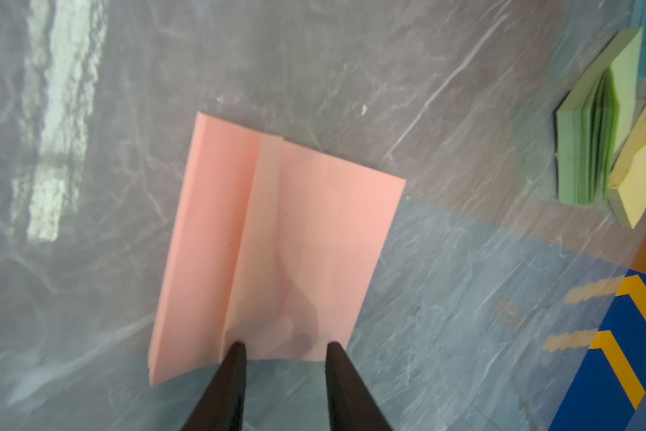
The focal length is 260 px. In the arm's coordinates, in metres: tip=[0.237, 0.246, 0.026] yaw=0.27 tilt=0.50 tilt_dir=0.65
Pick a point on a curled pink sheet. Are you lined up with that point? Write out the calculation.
Curled pink sheet: at (285, 213)
Spot straight below the gripper: (273, 331)
Gap right in the picture ~ 0.005 m
Gap up in the picture ~ 0.047 m
Picture right, in the arm's axes = (cos(yaw), sin(yaw)) = (cos(0.27), sin(0.27)) = (0.964, 0.267)
Picture up, in the arm's axes = (-sin(yaw), cos(yaw)) = (-0.267, 0.964)
Move = gap right * picture right + gap up * picture up = 0.005 * (0.964, 0.267) + 0.047 * (-0.267, 0.964) = (-0.008, 0.047) m
Target = tip + move = (0.237, 0.246) + (-0.008, 0.047) = (0.229, 0.293) m
Length of the move = sqrt((-0.008)**2 + 0.047**2) = 0.048 m
Lined up (within 0.02 m)? 0.048 >= 0.02, so no
